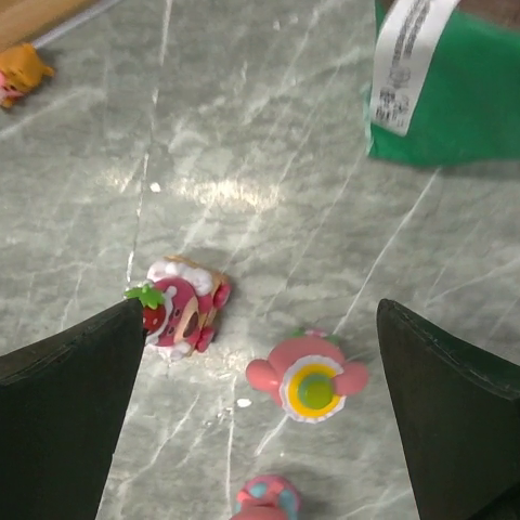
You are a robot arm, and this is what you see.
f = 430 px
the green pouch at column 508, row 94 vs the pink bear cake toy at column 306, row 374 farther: the pink bear cake toy
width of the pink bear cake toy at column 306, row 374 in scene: 4.3 cm
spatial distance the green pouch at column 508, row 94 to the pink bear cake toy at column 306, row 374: 13.8 cm
